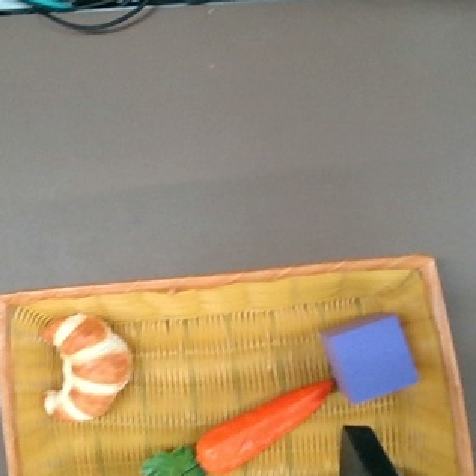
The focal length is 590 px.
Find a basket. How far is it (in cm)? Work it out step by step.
Location: (222, 342)
Edges: (6, 457), (464, 413)
Size in the image = sqrt((464 - 6)^2 + (457 - 413)^2) = 460 px
Physical size: about 40.2 cm
Depth = focal length * physical size / size in the image = 590 * 40.2 / 460 = 51.6 cm
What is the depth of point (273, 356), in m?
0.568
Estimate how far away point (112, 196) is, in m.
0.594
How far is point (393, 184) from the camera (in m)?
0.577
